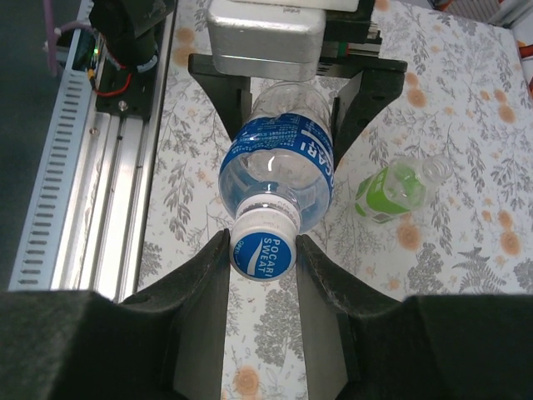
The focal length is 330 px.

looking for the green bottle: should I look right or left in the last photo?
right
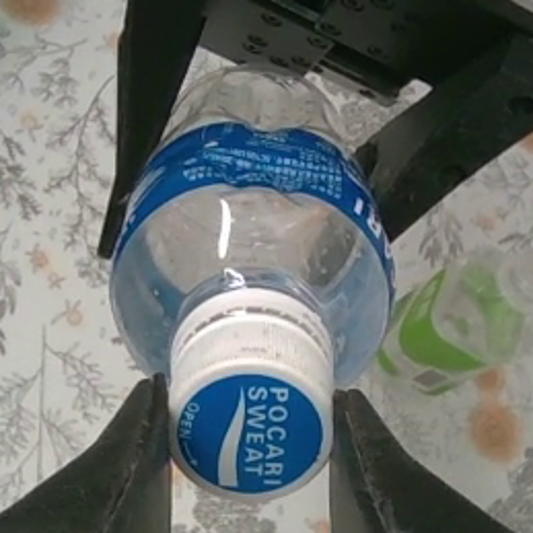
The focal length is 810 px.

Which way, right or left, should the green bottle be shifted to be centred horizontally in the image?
left
